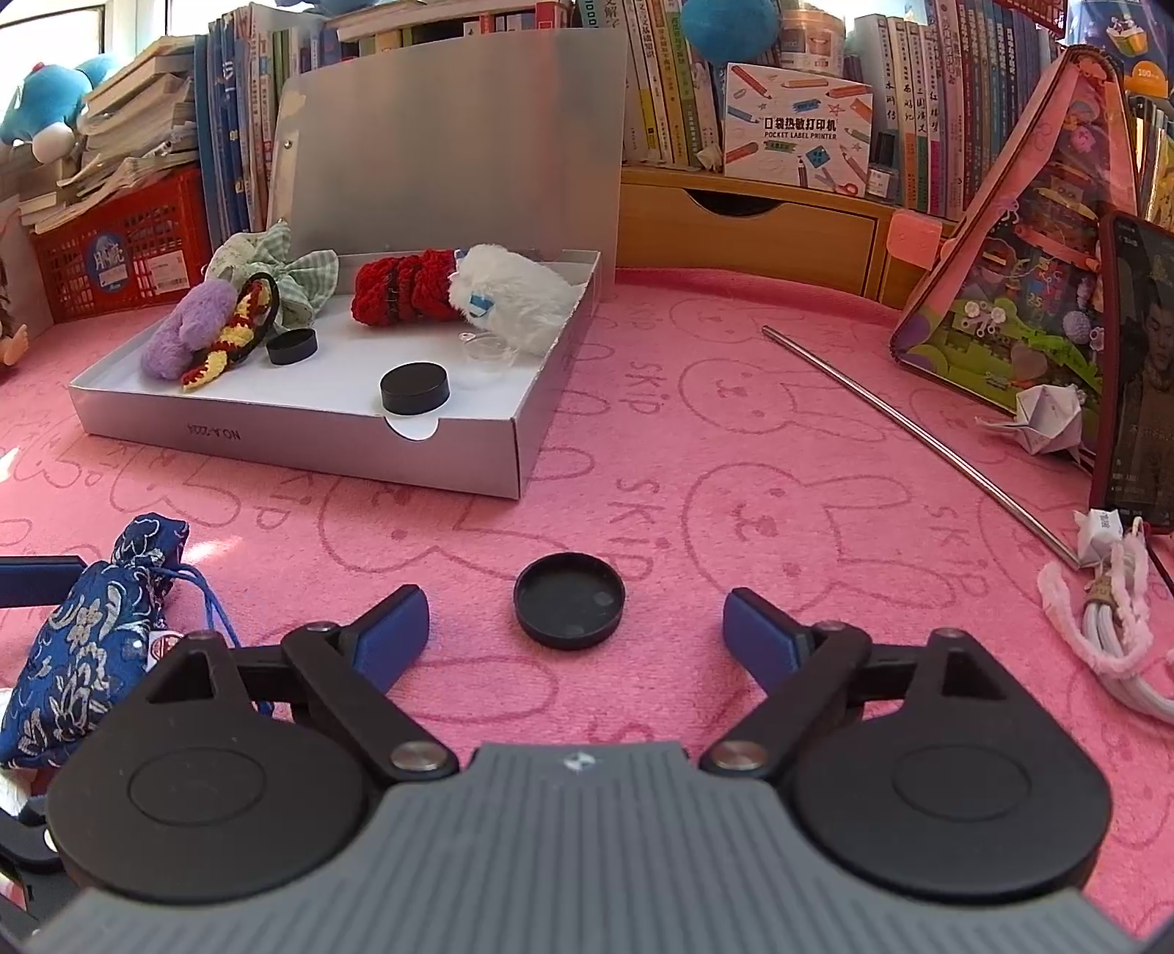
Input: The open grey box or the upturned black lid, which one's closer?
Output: upturned black lid
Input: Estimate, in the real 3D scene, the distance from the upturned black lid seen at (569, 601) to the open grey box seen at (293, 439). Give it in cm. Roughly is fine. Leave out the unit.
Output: 13
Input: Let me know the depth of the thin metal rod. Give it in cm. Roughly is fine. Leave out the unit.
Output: 24
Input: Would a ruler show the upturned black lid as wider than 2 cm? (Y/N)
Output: Y
